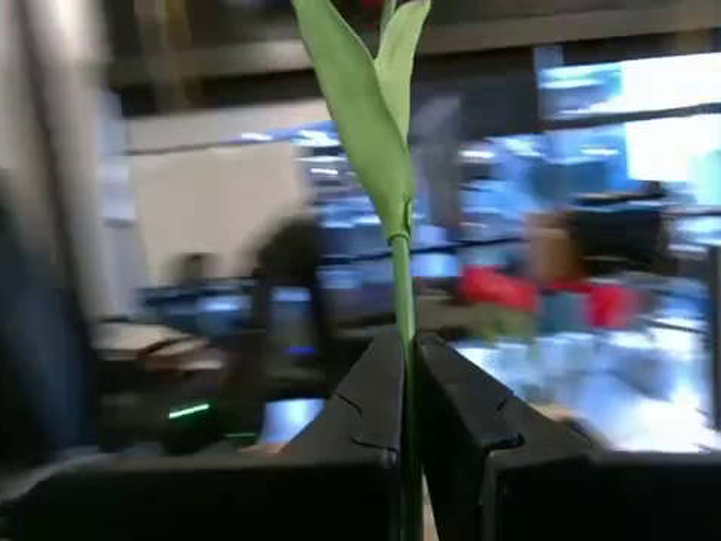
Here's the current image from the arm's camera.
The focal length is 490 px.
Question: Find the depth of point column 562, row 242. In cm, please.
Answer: 238.3 centimetres

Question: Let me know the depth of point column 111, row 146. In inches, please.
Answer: 124.8 inches

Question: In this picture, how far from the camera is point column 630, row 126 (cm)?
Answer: 338.6 centimetres

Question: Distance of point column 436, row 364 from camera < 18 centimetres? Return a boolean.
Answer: true

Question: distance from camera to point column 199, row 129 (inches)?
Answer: 124.4 inches

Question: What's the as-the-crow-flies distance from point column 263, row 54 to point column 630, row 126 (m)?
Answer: 2.552 metres

